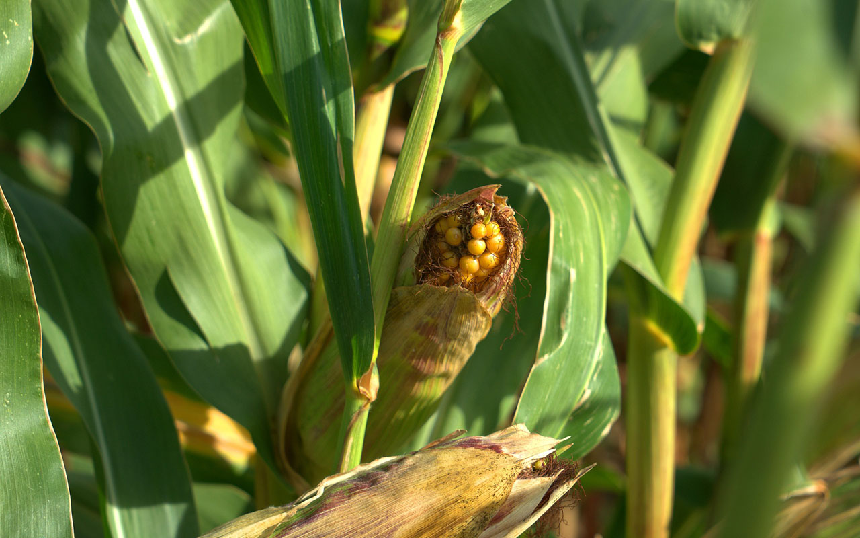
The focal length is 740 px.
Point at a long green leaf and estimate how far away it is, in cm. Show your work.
Location: (568, 279)
Endpoints: (560, 155), (578, 449)
Size in pixels = sqrt((578 - 560)^2 + (449 - 155)^2) = 295 px
Real size: about 15.7 cm
Depth = focal length * real size / size in pixels = 740 * 15.7 / 295 = 39.4 cm
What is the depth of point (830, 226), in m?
0.17
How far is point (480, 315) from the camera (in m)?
0.34
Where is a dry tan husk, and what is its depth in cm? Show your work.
Location: (402, 353)
Endpoints: (291, 479), (513, 218)
Size in pixels = sqrt((513 - 291)^2 + (479 - 218)^2) = 343 px
Real size: about 16.5 cm
Depth = focal length * real size / size in pixels = 740 * 16.5 / 343 = 35.6 cm
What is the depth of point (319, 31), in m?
0.32
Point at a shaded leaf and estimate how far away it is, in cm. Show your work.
Location: (583, 132)
Endpoints: (506, 8), (697, 343)
Size in pixels = sqrt((697 - 506)^2 + (343 - 8)^2) = 386 px
Real size: about 26.0 cm
Depth = focal length * real size / size in pixels = 740 * 26.0 / 386 = 49.8 cm
